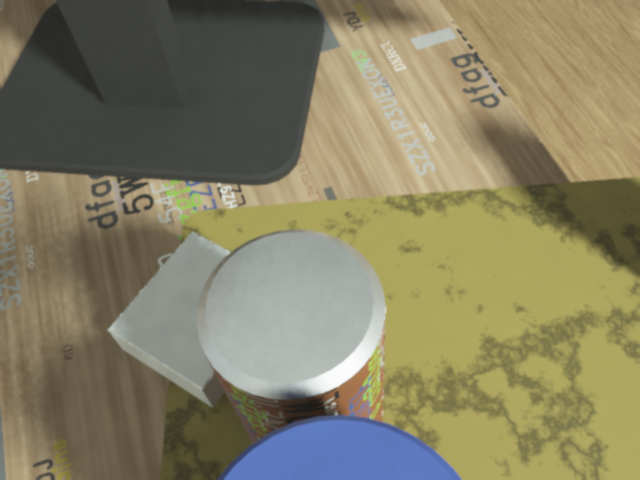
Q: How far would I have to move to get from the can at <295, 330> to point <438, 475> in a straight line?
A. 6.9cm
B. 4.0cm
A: A. 6.9cm
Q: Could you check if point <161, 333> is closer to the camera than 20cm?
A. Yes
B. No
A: B. No
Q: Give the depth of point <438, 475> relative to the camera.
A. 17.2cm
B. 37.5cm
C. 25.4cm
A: A. 17.2cm
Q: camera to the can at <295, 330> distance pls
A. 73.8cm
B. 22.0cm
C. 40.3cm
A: B. 22.0cm
